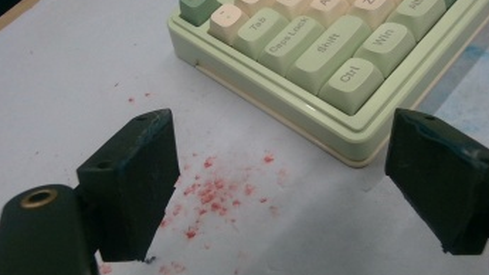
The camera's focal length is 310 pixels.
[request] distance from the keyboard located at (333,50) to the Ctrl key located at (357,80) in m?
[reply] 0.019 metres
[request] Estimate the distance from the camera to the keyboard. Use m.
[reply] 0.132 metres
[request] Depth of the Ctrl key located at (357,80) from the viewer in m?
[reply] 0.123 metres
[request] Test: the Ctrl key located at (357,80) width greater than 0.05 metres? Return a boolean.
[reply] false
